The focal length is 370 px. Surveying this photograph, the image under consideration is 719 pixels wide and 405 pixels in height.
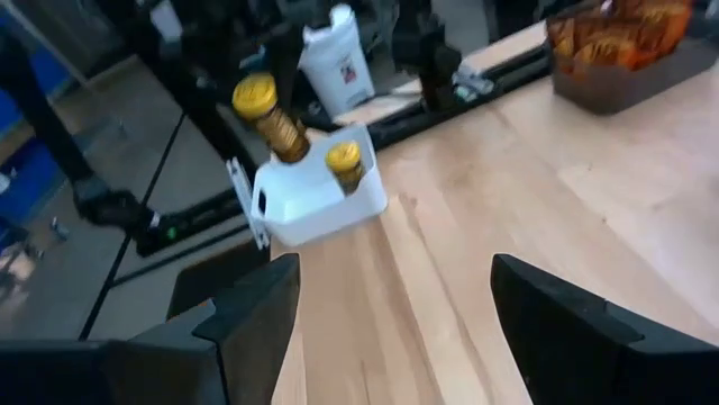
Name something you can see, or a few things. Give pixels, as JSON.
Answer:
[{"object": "tray", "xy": [309, 208]}]

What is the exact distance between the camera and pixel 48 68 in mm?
4110

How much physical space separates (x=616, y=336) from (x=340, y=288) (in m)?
0.430

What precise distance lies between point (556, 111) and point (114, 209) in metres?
0.750

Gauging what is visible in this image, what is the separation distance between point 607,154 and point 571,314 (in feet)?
1.589

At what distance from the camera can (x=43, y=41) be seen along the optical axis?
4.092 meters

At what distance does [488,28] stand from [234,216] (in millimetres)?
2286

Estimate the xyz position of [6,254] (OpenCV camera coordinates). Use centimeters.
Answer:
(-268.5, 38.5, 274.0)

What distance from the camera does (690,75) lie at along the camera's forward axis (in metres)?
0.491

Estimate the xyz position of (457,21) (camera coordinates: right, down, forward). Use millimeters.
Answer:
(777, -1447, 2881)

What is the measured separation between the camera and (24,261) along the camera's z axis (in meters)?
2.785

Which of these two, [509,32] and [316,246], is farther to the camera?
[509,32]

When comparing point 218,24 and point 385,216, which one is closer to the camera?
point 218,24

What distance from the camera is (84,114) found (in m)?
4.352

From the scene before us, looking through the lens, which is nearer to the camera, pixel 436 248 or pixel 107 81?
pixel 436 248

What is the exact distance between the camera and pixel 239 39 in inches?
14.40

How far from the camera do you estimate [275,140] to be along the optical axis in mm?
415

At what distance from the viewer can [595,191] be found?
16.98 inches
